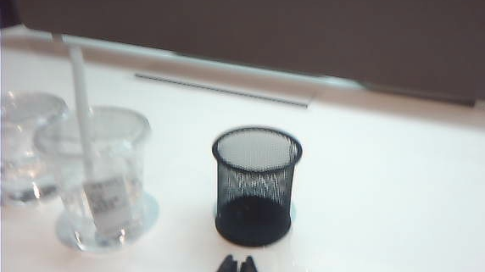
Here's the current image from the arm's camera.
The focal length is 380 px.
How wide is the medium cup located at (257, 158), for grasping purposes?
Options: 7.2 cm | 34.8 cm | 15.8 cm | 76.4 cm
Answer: 7.2 cm
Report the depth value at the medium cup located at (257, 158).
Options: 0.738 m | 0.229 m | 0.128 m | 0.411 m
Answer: 0.411 m
